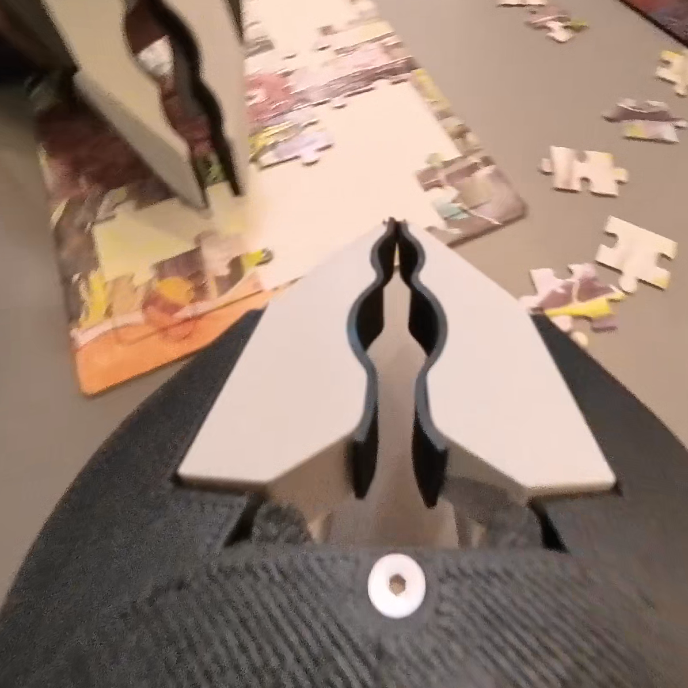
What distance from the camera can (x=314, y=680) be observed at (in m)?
0.050

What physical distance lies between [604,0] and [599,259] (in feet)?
0.770

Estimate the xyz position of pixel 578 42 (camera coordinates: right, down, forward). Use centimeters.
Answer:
(16.1, -20.7, 26.8)

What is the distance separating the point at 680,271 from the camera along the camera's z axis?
20.7 cm

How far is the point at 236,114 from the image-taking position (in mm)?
191

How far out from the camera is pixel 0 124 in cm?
25.6

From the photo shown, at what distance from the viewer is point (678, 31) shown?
0.262 meters

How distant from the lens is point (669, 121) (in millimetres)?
240

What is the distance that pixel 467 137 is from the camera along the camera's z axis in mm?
242

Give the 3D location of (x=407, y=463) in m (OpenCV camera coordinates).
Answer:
(0.027, 0.043, 0.186)

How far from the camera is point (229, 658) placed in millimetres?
52

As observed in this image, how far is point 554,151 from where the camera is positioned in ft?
0.773

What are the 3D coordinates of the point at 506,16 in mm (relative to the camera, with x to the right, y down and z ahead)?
(116, -232, 279)

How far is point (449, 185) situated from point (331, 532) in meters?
0.168

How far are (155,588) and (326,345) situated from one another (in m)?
0.044
